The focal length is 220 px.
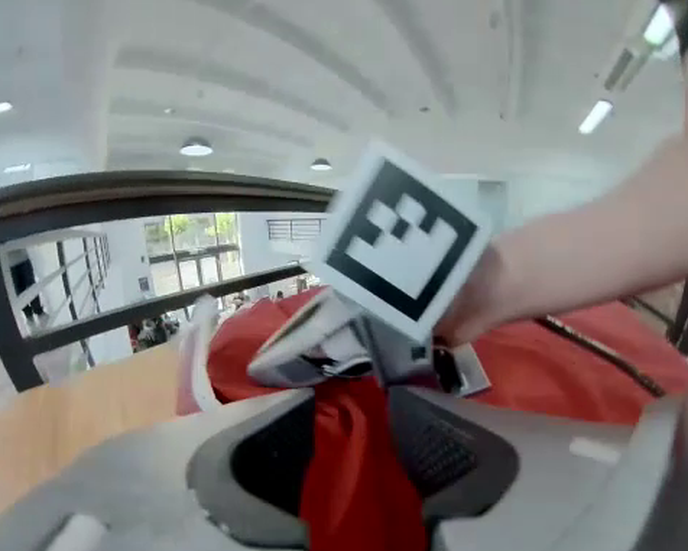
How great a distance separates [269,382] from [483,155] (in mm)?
5715

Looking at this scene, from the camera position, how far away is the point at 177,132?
3.633 metres

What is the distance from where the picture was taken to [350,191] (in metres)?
0.088

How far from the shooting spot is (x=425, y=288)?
8.9 centimetres

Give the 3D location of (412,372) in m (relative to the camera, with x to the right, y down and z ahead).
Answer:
(0.037, 0.052, 0.108)

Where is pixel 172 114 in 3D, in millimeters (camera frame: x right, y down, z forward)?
(-3361, -3177, 3076)

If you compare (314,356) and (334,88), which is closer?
(314,356)

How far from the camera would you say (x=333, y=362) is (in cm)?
13.4

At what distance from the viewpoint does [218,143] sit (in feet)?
15.101

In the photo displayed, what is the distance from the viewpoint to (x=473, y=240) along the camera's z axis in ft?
0.271

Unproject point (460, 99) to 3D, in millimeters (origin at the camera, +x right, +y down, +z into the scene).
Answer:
(2387, -3658, 3475)

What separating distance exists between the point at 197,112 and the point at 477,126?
588.8 centimetres

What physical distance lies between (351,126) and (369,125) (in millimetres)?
487

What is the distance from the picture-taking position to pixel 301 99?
12.384ft

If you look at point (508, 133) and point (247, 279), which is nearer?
point (247, 279)

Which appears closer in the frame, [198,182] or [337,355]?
[337,355]

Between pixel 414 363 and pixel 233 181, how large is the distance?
464mm

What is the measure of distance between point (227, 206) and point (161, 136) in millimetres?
5746

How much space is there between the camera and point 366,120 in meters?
4.972

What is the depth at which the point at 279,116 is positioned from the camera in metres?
4.222

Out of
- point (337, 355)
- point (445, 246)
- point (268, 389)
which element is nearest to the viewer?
point (445, 246)

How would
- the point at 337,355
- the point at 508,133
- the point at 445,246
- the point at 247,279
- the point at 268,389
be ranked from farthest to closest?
1. the point at 508,133
2. the point at 247,279
3. the point at 268,389
4. the point at 337,355
5. the point at 445,246

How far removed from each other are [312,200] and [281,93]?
181.11 inches
